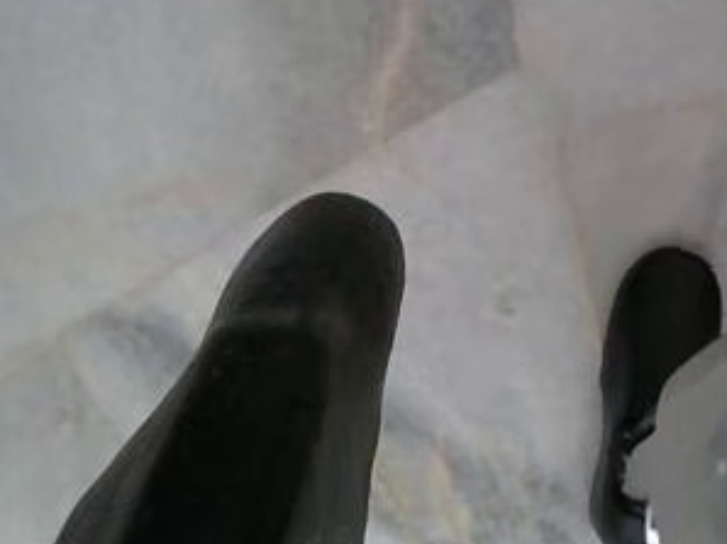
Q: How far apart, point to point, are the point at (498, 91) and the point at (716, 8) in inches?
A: 6.0 inches
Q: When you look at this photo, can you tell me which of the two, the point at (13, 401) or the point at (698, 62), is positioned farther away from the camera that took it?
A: The point at (13, 401)
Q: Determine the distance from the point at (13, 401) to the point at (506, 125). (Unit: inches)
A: 15.0 inches
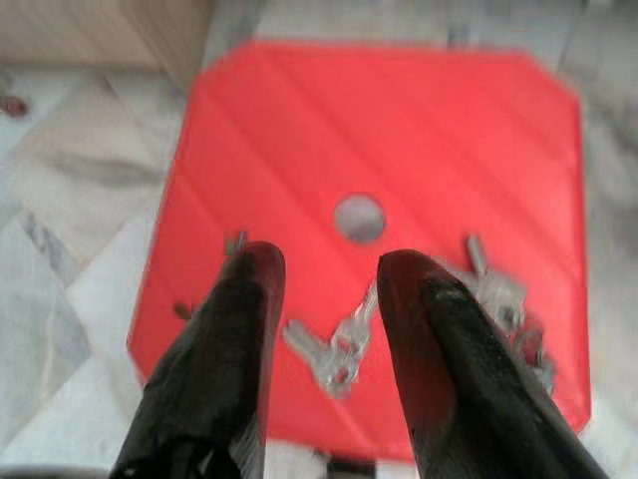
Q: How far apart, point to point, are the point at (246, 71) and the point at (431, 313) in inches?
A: 10.0 inches
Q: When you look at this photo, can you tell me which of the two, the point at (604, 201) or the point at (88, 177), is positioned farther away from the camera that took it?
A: The point at (88, 177)
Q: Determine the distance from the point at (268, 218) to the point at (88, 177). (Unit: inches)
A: 28.4 inches
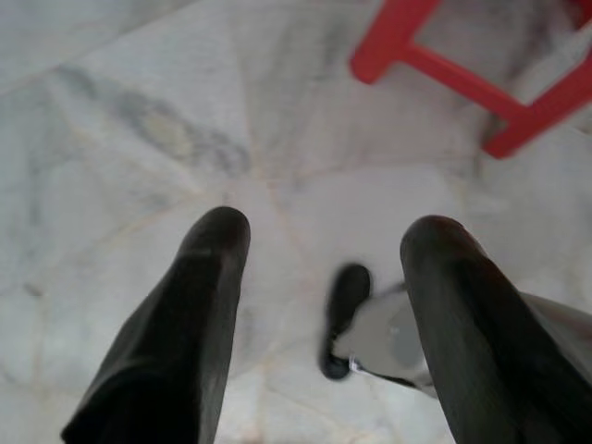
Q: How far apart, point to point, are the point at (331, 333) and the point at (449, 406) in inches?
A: 23.0 inches
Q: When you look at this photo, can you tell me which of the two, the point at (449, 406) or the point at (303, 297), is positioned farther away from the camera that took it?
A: The point at (303, 297)
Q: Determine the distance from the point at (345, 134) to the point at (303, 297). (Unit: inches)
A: 11.7 inches
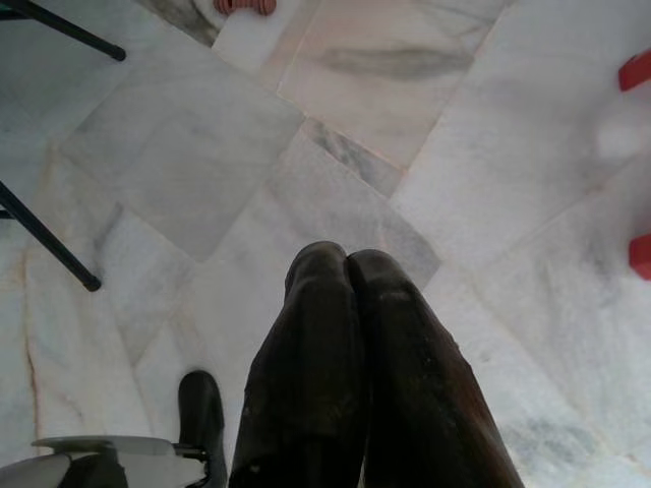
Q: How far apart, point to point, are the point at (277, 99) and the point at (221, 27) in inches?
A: 7.4 inches
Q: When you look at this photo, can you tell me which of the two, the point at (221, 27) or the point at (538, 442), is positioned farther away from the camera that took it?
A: The point at (221, 27)
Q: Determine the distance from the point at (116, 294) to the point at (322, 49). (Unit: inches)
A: 22.5 inches
